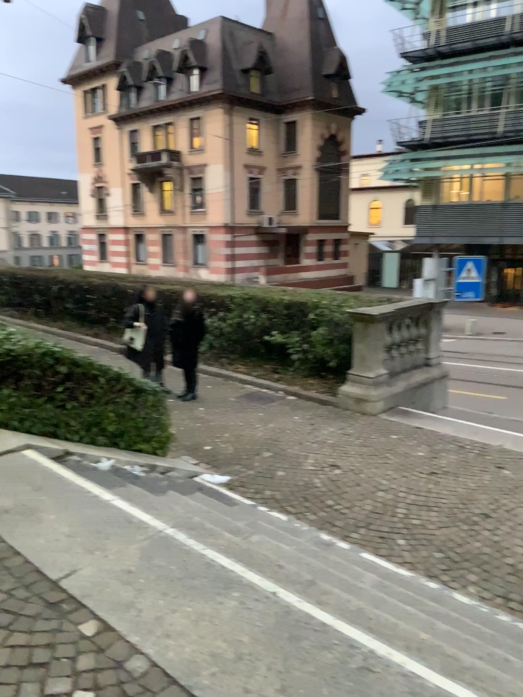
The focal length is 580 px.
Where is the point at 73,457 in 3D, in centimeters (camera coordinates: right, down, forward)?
(-138, 86, 427)

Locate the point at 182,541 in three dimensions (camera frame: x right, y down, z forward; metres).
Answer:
(-0.40, 1.03, 2.98)

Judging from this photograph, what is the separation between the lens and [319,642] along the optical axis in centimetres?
230

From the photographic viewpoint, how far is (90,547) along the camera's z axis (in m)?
2.97

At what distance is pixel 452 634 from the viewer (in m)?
2.68

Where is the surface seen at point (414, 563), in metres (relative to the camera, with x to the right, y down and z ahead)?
(1.12, 1.62, 4.22)

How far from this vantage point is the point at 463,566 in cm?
431

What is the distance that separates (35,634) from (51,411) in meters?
2.88

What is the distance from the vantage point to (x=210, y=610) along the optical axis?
2.48 m

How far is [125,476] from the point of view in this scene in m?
4.02

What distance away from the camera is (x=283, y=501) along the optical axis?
4.94 metres

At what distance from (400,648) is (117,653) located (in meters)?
1.12

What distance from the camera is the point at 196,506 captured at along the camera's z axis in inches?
149

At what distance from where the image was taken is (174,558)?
113 inches
